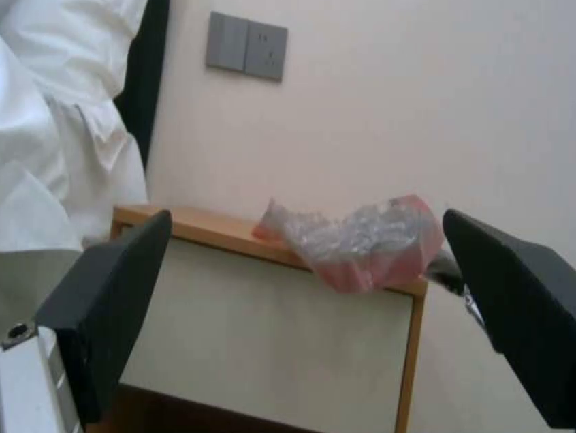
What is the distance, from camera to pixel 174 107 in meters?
0.746

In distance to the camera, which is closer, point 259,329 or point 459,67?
point 259,329

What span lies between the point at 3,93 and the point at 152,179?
22.94 inches

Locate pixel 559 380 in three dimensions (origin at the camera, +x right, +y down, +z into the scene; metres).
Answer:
(0.064, 0.029, 0.081)

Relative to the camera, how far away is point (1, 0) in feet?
1.505

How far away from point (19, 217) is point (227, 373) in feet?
0.927

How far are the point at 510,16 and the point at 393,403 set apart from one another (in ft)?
2.302

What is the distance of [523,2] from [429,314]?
55.5 cm

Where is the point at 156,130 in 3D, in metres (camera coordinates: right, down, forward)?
(-0.300, -0.147, 0.746)

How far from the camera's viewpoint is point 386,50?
2.446 feet

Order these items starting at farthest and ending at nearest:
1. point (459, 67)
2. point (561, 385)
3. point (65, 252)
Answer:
point (459, 67) → point (65, 252) → point (561, 385)

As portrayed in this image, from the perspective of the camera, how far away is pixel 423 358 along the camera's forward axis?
2.471 ft

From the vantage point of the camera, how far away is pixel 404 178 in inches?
29.48

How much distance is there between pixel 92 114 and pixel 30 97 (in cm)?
30.9

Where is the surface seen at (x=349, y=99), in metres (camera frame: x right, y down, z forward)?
(0.137, -0.196, 0.747)

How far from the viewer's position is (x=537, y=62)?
744 mm

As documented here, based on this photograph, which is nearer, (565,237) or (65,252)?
(65,252)

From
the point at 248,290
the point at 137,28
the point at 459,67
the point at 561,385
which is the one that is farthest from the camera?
the point at 459,67

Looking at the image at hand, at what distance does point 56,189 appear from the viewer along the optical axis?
0.219 m

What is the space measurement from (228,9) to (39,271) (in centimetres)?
62.5

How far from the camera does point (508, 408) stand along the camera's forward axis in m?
0.752

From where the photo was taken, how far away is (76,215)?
46.8cm

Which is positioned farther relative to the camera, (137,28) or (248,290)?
(137,28)
